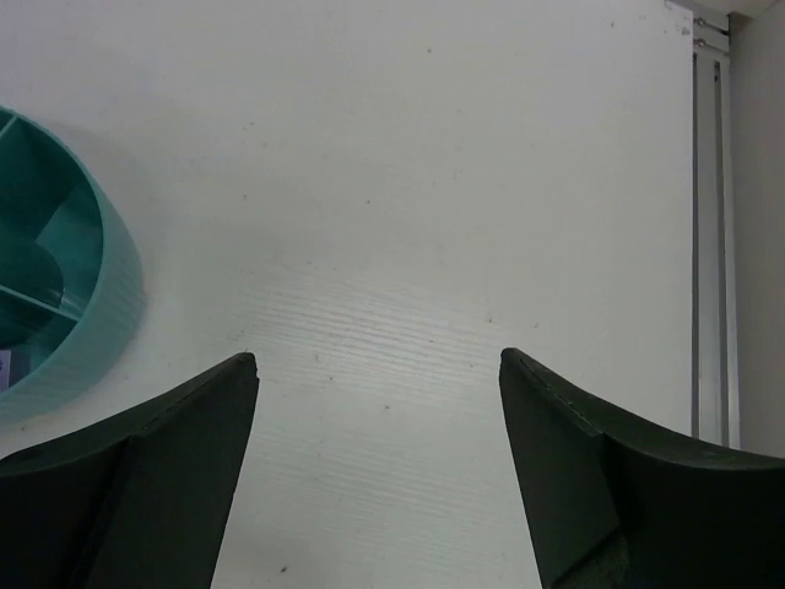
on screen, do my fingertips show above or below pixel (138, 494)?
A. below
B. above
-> B. above
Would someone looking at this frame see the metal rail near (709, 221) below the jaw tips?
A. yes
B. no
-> B. no
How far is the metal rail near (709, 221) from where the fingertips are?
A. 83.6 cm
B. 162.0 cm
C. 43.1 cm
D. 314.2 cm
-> C. 43.1 cm
